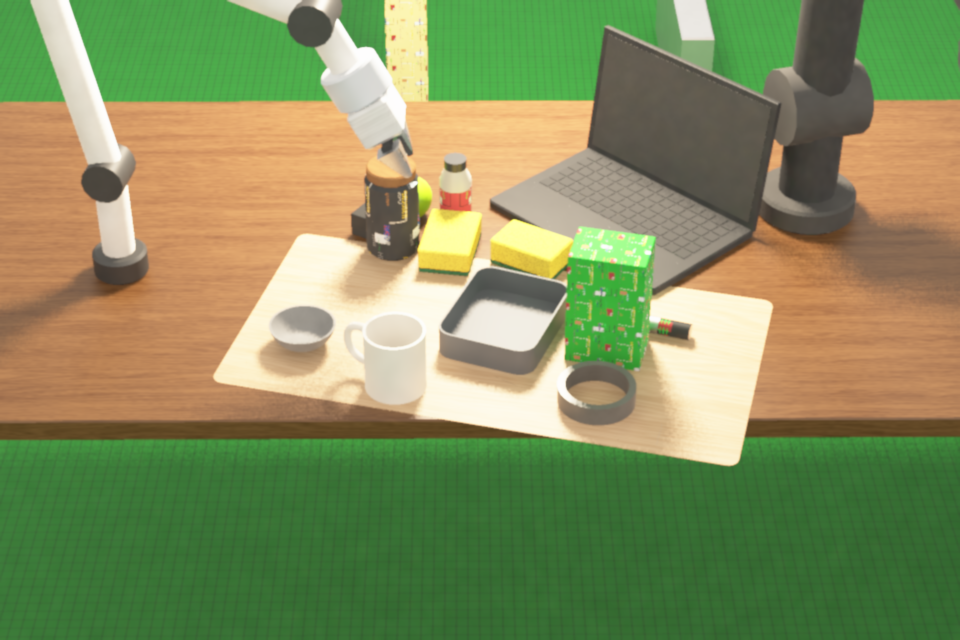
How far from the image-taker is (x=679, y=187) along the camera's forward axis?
2.531m

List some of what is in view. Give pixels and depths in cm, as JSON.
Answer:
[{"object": "battery", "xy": [670, 328], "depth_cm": 227.5}, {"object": "jar", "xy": [391, 211], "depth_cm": 237.0}]

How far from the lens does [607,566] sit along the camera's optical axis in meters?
2.846

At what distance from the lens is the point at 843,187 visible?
2.507 m

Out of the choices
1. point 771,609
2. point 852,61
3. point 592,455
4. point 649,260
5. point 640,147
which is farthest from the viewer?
point 592,455

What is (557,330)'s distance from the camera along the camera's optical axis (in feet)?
7.522

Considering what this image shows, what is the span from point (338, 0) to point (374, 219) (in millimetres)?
334

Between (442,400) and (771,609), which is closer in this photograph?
(442,400)

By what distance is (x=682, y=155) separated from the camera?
251.0 cm

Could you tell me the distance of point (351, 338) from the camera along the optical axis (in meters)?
2.212

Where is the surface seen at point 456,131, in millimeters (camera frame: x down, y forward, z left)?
(-275, 2696, 34)

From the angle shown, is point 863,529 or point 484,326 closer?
point 484,326

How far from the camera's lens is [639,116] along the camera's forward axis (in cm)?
254.6

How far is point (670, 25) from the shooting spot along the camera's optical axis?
3.976 meters

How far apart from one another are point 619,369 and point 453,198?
39.3 cm

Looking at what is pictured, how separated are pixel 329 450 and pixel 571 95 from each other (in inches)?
50.71

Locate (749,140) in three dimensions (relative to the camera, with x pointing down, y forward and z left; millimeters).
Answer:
(-235, 2419, -352)

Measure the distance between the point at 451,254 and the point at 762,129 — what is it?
1.427ft
